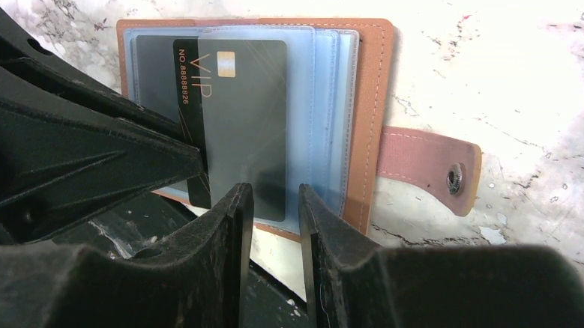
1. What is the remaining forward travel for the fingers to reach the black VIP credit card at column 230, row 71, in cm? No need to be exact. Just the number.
4
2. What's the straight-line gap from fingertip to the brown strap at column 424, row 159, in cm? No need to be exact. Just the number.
7
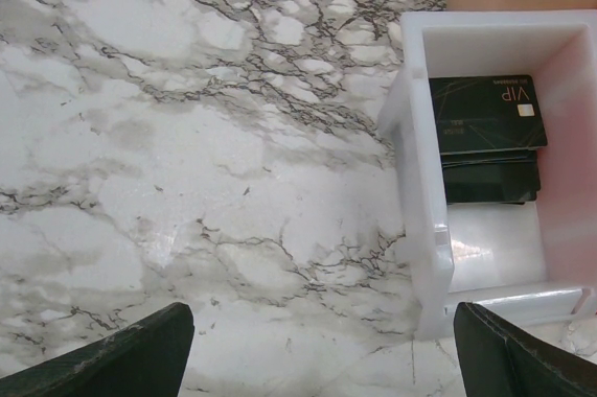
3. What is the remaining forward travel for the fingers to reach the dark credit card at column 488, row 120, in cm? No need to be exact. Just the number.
18
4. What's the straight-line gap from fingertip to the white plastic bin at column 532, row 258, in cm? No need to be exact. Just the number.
22
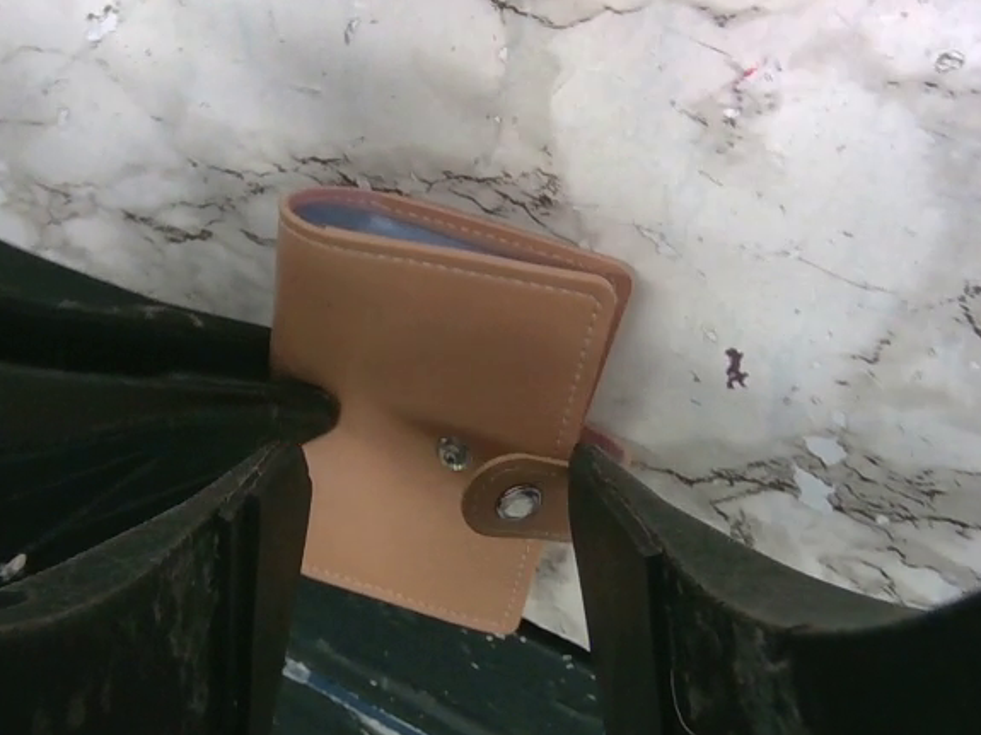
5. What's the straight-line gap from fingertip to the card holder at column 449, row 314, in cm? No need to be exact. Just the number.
3
